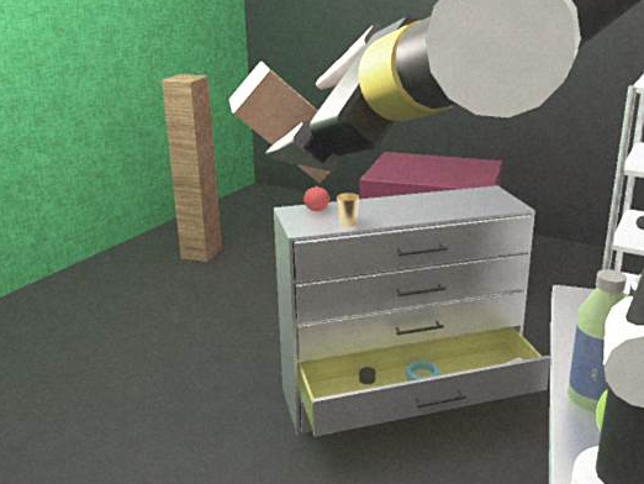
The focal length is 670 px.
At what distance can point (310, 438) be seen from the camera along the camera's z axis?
2138 millimetres

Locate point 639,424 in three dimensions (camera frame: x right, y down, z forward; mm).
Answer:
(264, 151, 544)

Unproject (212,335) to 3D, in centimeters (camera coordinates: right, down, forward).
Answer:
(-42.9, 36.8, 273.3)

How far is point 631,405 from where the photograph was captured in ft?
1.776

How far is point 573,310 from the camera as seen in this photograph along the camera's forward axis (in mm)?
939

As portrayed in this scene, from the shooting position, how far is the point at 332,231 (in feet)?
6.329

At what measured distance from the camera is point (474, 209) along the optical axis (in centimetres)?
206.9

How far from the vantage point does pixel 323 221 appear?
2001 mm

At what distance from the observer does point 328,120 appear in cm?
42.9

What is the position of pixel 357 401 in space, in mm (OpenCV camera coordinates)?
(102, 451, 1917)

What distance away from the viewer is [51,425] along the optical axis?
7.408 feet

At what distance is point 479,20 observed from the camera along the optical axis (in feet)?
0.946
